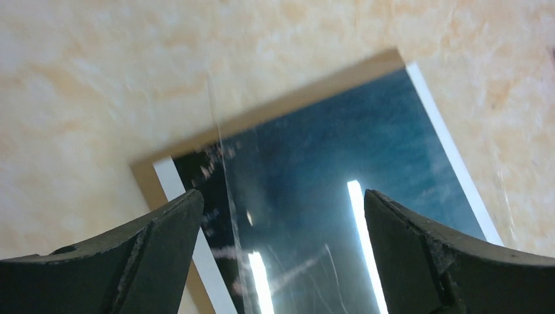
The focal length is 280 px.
the spot at pixel 268,83 camera depth (cm) = 28.8
camera depth of the spot at pixel 427,86 (cm) = 32.3
the spot at pixel 76,51 distance from the spot at pixel 485,185 (cm) = 44.6
farthest of the spot at pixel 76,51 and the spot at pixel 485,185 = spot at pixel 485,185
